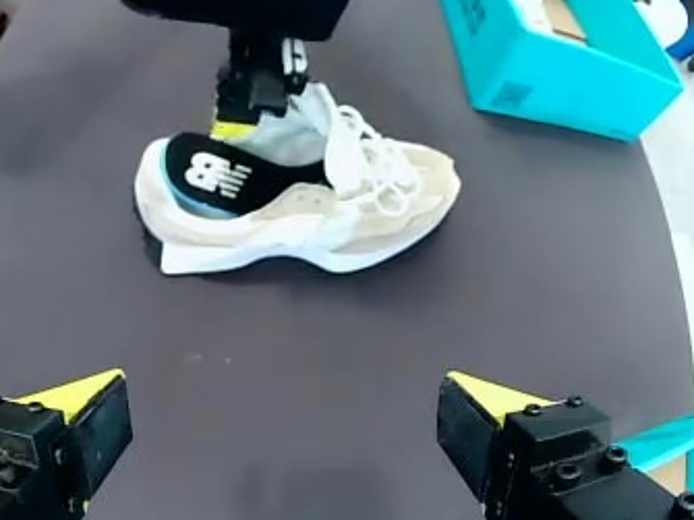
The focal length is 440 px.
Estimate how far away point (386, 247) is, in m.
0.375
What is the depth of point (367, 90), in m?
0.488
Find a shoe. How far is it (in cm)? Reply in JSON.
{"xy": [226, 208], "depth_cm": 31.6}
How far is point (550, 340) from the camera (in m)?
0.379
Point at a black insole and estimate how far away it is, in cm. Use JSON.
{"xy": [208, 172], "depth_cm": 31.6}
